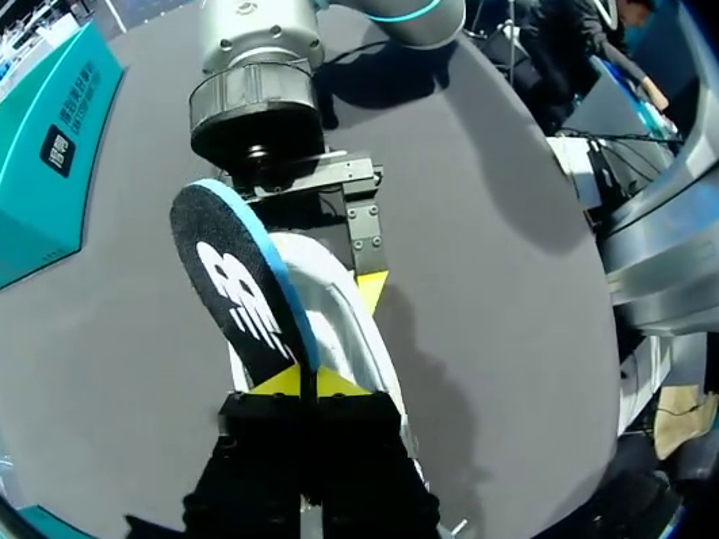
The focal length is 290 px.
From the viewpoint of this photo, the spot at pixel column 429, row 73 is 306 millimetres away.
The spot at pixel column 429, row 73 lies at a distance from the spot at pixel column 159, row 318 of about 423 millimetres.
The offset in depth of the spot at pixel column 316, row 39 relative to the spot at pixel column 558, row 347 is -82 millimetres.
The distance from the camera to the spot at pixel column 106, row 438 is 171 millimetres.
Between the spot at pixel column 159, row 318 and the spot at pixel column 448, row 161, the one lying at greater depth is the spot at pixel column 448, row 161.
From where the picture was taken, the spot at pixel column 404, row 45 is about 232 millimetres away.
